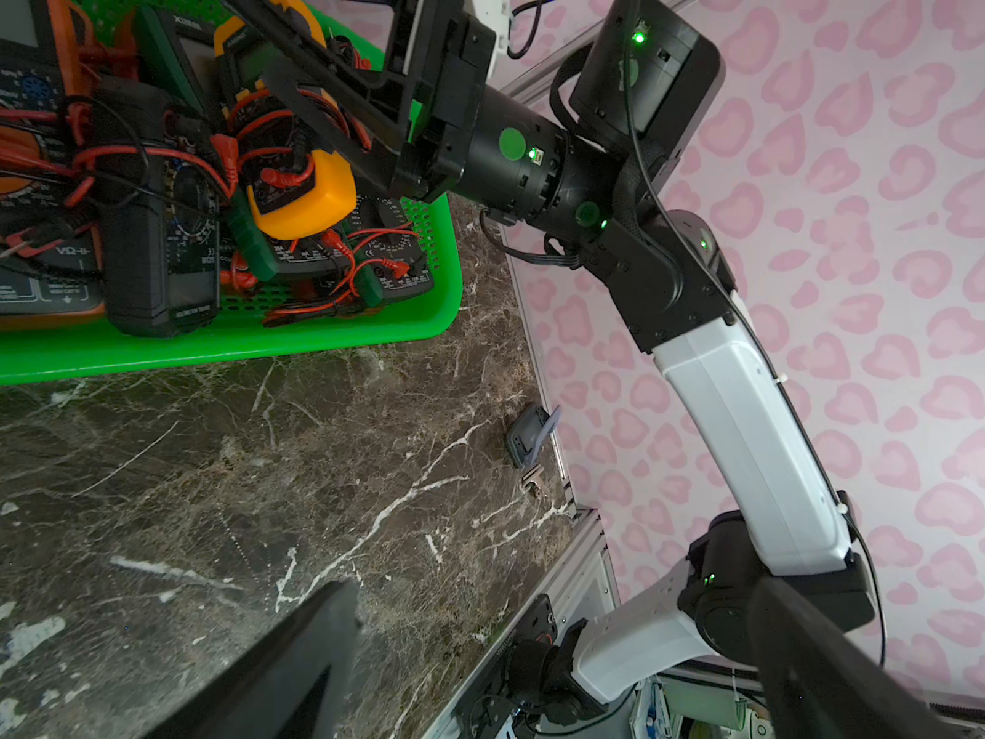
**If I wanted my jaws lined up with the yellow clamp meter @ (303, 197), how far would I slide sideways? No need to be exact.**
Left: 0.16 m.

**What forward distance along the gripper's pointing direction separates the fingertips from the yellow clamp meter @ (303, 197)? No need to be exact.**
0.22 m.

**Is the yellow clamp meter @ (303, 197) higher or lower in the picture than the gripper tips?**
Higher.

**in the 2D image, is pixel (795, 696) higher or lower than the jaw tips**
Lower.

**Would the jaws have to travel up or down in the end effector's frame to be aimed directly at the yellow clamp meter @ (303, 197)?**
Up.

